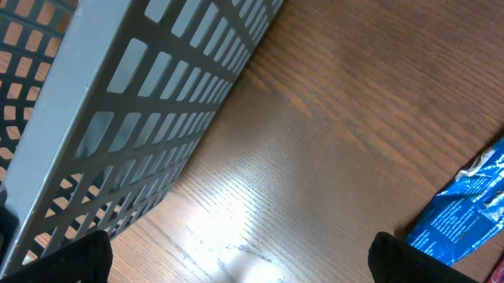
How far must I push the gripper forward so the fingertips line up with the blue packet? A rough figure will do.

15 cm

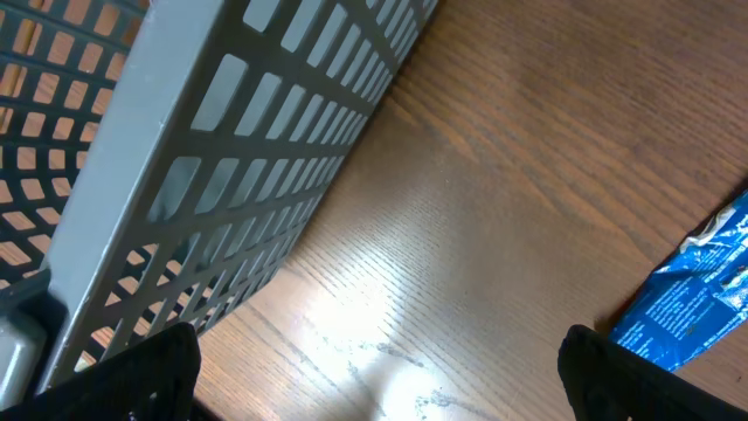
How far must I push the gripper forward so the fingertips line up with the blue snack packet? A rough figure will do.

14 cm

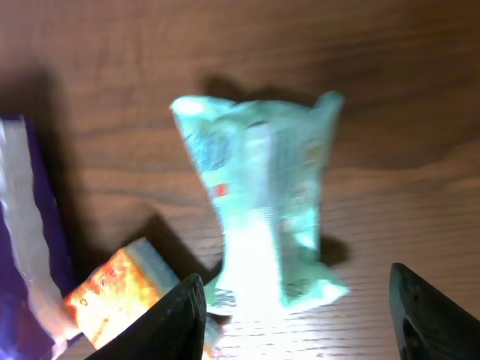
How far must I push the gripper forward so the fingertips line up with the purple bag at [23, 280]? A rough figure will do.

5 cm

